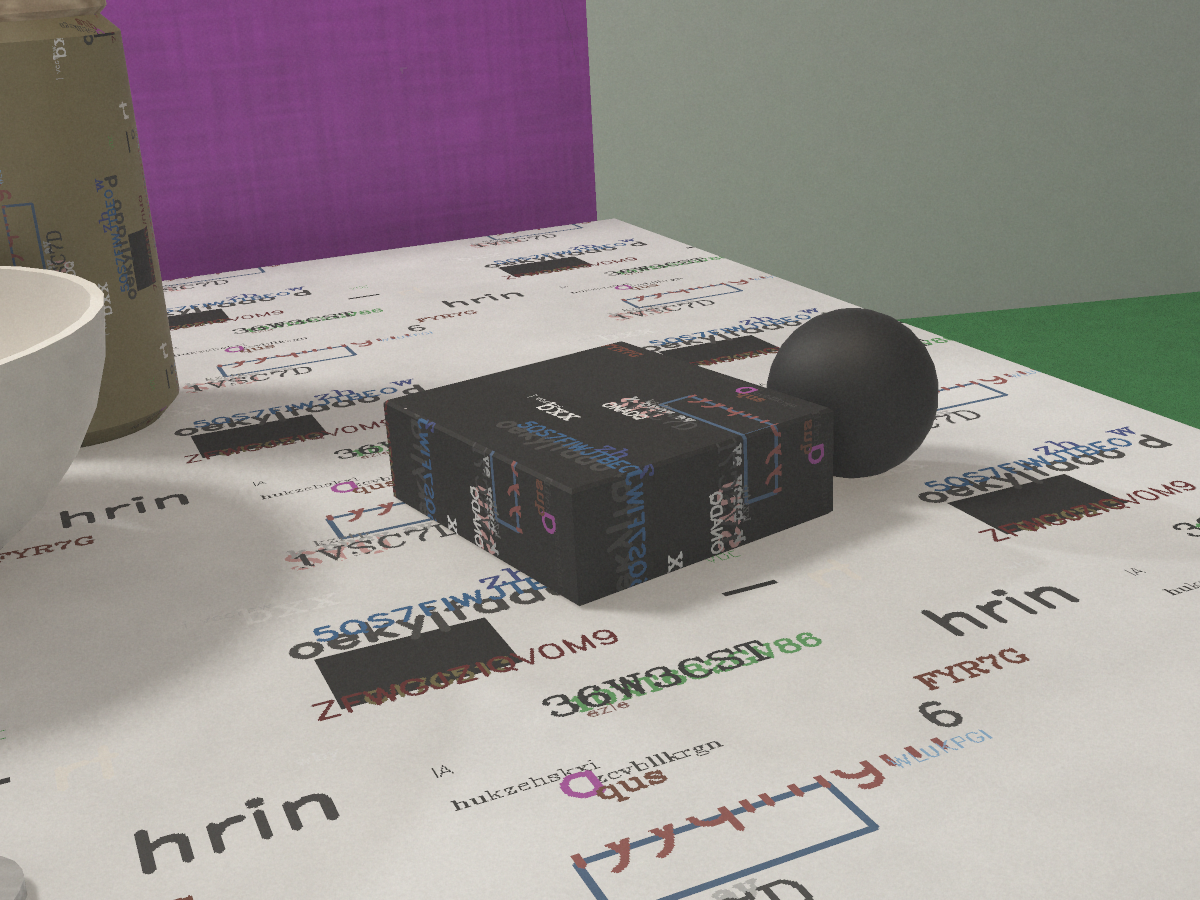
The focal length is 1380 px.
Give the depth of the point at (64, 312) relative to the camera. (Unit: centimeters) Just the number.

35.1

Give the depth of the ball @ (862, 386) relative to the camera. (Unit: centimeters) Just the number.

32.7

Give the depth of the point at (30, 63) relative to the camera. (Unit: centimeters) Just the number.

36.5

Give the depth of the box @ (610, 465) relative to the camera. (Unit: centimeters) Just the number.

29.5

Give the depth of the point at (501, 18) relative to the camera. (Unit: centimeters) Just the number.

68.9

